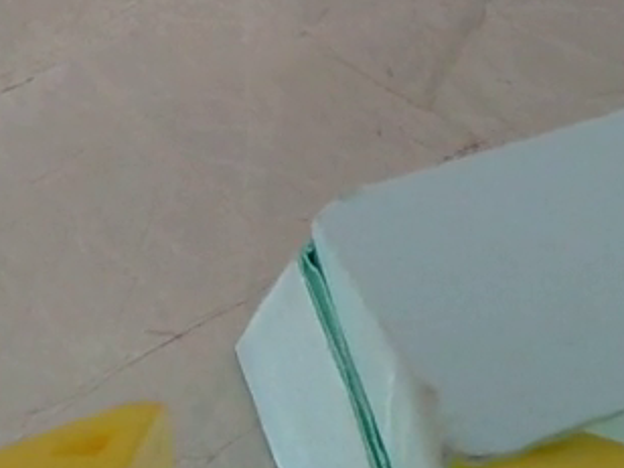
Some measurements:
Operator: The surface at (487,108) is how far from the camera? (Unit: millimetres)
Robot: 227 mm.
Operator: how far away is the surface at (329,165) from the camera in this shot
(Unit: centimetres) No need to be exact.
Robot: 21 cm.
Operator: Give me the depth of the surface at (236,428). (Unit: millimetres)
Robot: 193 mm.
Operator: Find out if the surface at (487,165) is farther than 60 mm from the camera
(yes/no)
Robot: Yes.
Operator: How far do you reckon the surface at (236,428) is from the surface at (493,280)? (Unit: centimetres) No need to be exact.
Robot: 11 cm.
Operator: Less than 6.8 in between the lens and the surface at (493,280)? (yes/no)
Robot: Yes.
